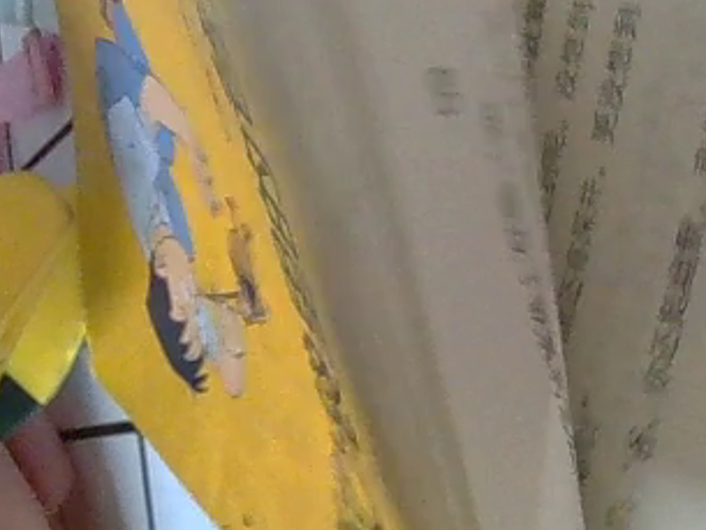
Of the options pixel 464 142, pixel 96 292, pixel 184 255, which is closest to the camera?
pixel 464 142

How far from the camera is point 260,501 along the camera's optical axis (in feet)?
0.607

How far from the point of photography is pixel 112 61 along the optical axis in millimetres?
201

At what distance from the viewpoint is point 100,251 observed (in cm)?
23.1

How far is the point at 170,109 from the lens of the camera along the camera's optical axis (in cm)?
18.0

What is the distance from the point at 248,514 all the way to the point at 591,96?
0.113 metres

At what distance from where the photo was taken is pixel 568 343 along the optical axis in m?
0.131

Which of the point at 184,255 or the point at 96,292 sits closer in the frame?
the point at 184,255

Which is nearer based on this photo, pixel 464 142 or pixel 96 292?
pixel 464 142

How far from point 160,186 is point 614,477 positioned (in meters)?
0.111

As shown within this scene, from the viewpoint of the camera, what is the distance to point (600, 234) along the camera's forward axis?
0.416 ft

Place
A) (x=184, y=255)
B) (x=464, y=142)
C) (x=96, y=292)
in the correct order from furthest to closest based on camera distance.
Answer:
1. (x=96, y=292)
2. (x=184, y=255)
3. (x=464, y=142)

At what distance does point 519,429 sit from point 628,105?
46mm

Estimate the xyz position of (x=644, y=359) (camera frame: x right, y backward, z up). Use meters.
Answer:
(0.040, -0.121, -0.013)

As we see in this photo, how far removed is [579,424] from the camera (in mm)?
130

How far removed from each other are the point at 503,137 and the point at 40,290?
0.128 meters

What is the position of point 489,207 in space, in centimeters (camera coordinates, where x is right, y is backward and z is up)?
(1.8, -11.6, 0.7)

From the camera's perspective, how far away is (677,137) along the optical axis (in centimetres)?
11.6

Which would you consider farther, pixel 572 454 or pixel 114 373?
pixel 114 373

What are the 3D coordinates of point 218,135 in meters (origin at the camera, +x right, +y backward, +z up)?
(-0.023, -0.165, 0.023)

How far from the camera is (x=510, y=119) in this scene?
0.121 m

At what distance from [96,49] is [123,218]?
37 mm

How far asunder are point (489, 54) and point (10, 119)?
0.287 meters
